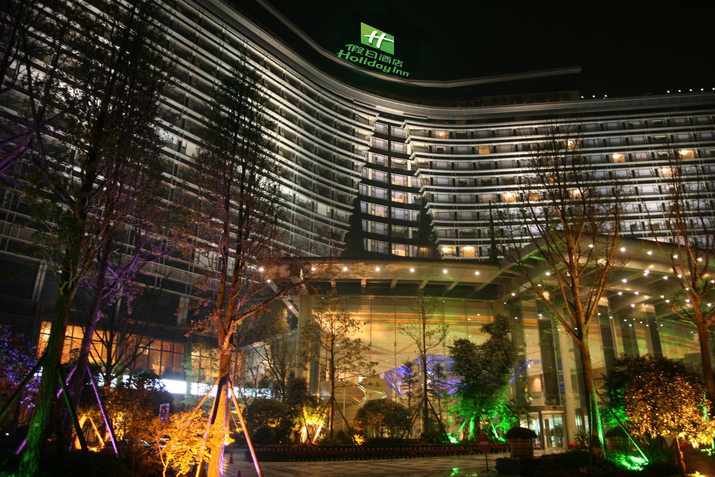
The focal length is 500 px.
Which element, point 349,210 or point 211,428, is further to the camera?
point 349,210

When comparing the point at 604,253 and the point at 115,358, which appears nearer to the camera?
the point at 604,253

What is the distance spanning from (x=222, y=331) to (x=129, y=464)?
398cm

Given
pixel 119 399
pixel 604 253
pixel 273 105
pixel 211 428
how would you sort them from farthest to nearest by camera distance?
pixel 273 105, pixel 604 253, pixel 119 399, pixel 211 428

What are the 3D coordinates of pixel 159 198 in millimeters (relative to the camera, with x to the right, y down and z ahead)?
(-6806, -1404, 17614)

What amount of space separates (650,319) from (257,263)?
3425cm

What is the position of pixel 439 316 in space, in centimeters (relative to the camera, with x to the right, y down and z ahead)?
(625, 588, 3823)

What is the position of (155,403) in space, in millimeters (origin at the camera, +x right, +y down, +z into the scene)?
(-12133, 9917, 31211)

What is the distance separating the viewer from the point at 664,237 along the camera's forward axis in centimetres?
7235

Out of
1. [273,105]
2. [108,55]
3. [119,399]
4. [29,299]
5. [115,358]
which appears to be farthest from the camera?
[273,105]

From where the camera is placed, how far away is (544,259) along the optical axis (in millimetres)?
32198

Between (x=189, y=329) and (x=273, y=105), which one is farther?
(x=273, y=105)

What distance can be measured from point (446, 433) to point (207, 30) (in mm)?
56690

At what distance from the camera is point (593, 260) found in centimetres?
2787

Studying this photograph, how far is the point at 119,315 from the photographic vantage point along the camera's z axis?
4157cm

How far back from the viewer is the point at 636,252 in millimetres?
23685

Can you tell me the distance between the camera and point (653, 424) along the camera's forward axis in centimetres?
1433

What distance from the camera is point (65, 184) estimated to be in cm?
1286

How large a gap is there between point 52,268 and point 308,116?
6701cm

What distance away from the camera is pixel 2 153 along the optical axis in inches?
779

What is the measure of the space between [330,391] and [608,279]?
21087 millimetres

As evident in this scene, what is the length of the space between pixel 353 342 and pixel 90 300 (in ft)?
106

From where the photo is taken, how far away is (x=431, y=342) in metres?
37.5
